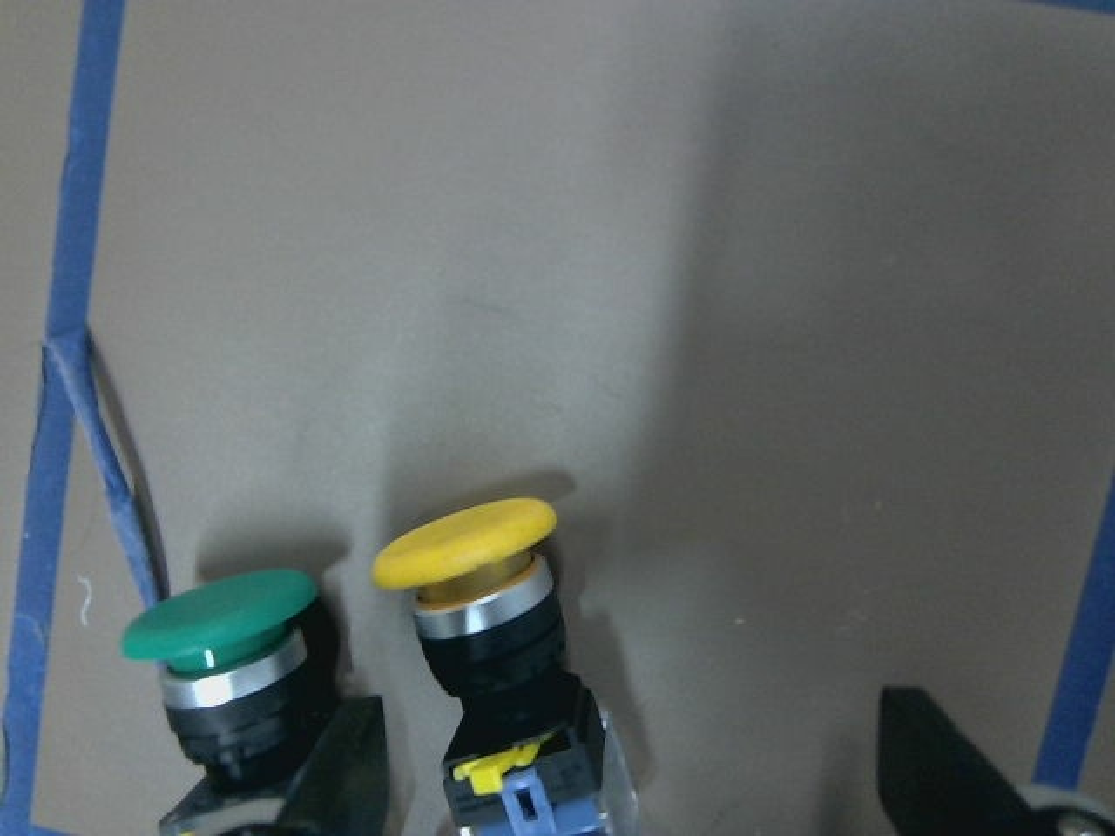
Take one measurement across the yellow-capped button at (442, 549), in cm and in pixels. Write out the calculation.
True span: about 3.8 cm
Opposite edges: (374, 575), (553, 508)
Apparent span = sqrt((553 - 374)^2 + (575 - 508)^2) = 191 px
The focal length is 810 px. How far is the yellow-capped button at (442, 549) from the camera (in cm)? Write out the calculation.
Depth = focal length * true span / apparent span = 810 * 3.8 / 191 = 16.1 cm
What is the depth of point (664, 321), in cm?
17.6
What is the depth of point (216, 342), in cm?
18.5
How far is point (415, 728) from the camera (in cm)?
19.2
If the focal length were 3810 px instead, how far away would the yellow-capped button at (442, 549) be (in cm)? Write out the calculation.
Depth = focal length * true span / apparent span = 3810 * 3.8 / 191 = 75.8 cm
